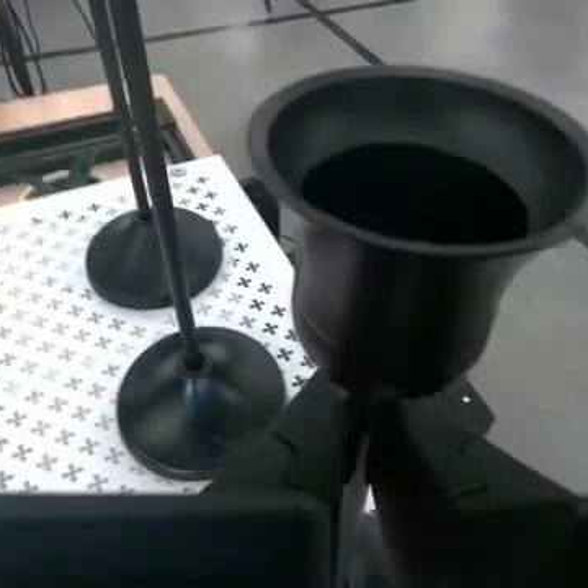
Relative to where the hand is now, is the shortest black holder at (190,414) left or right? Answer in JSON.
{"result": "left"}
Camera-to-shortest black holder at (190,414) range, in millimetres? Answer in JSON.
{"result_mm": 188}
Vertical offset of the shortest black holder at (190,414) w.r.t. gripper axis, end-effector frame. Give it in millimetres. Answer in JSON. Count up as positive.
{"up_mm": -48}
